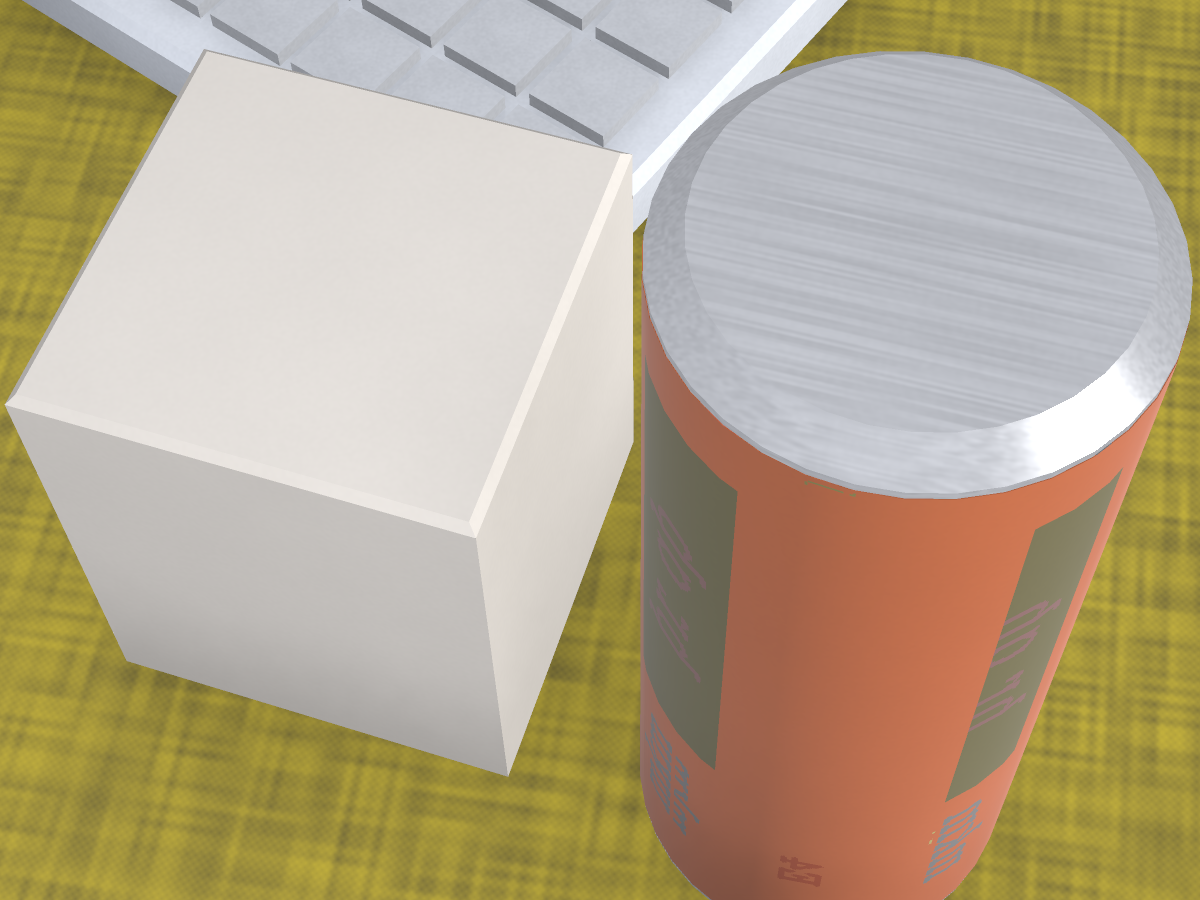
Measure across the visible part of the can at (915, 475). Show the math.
True span ~ 5.2 cm
Endpoints: (641, 474), (1131, 476)
Span in pixels = sqrt((1131 - 641)**2 + (476 - 474)**2) = 490 px
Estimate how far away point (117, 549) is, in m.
0.290
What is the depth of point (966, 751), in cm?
24.7
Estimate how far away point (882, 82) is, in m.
0.211
